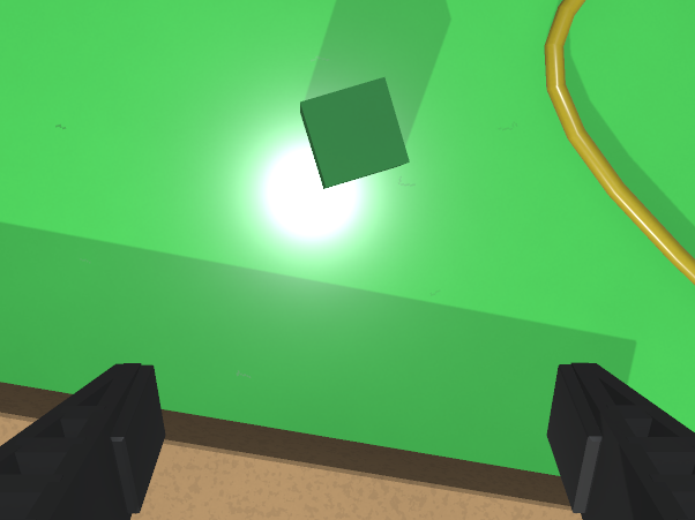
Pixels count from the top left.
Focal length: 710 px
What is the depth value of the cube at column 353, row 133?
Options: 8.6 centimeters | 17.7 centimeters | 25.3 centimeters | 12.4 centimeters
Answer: 17.7 centimeters
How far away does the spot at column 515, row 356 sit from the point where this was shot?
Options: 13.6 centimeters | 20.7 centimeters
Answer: 20.7 centimeters
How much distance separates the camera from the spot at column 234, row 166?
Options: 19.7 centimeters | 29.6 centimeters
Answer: 19.7 centimeters
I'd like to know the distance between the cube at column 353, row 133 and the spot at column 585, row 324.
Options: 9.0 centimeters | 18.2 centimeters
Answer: 9.0 centimeters
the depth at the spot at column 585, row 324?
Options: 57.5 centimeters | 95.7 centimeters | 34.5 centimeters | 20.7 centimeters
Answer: 20.7 centimeters
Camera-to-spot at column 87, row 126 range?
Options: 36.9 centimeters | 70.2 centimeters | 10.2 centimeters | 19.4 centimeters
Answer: 19.4 centimeters
